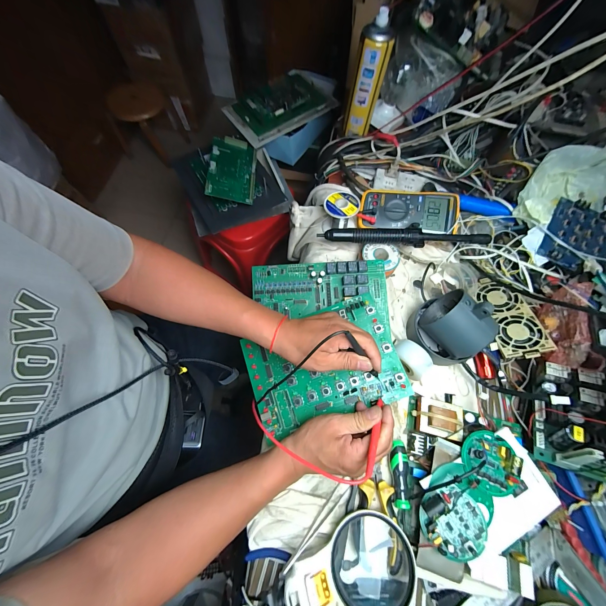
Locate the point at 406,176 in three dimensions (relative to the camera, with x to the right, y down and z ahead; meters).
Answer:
(0.228, -0.281, 0.577)

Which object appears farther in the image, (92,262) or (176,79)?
(176,79)

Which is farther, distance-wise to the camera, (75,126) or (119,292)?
(75,126)

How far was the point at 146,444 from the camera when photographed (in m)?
0.353

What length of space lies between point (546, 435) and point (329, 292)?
0.359 m

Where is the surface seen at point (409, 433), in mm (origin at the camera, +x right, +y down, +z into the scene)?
(157, 192, 384)

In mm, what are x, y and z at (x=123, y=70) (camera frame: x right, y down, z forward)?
(-837, -1085, 1215)

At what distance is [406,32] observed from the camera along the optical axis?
57.4cm

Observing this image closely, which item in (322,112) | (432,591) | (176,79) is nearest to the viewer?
(432,591)

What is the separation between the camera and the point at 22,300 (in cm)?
21.3

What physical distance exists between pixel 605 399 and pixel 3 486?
0.615 meters

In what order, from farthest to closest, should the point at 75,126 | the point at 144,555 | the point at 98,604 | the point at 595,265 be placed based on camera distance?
the point at 75,126 → the point at 595,265 → the point at 144,555 → the point at 98,604

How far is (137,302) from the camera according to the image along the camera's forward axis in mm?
339

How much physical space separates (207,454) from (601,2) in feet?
3.076

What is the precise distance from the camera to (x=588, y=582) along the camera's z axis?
312mm

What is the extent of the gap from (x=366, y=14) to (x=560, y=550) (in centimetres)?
100.9

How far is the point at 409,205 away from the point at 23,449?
0.593 metres

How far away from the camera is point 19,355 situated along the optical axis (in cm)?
20.4

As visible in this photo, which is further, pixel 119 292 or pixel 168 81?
pixel 168 81

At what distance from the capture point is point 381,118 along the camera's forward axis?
638 millimetres

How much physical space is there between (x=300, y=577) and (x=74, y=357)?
0.337 metres

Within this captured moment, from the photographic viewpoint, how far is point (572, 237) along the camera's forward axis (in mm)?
445

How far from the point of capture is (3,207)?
0.202 m
